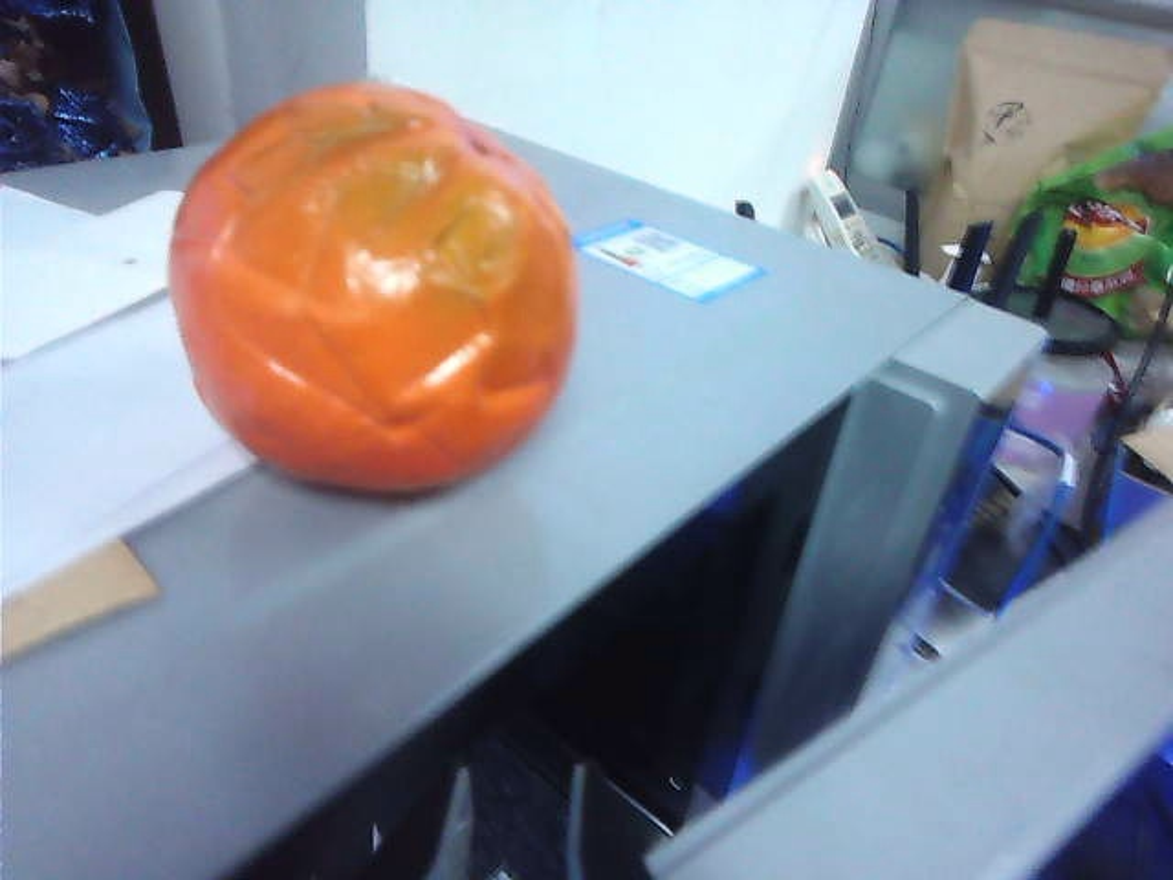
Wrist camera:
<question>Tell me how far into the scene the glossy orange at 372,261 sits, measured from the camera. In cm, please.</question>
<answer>13.5 cm</answer>
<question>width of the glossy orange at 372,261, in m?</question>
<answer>0.072 m</answer>
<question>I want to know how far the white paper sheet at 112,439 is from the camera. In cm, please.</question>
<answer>17.4 cm</answer>
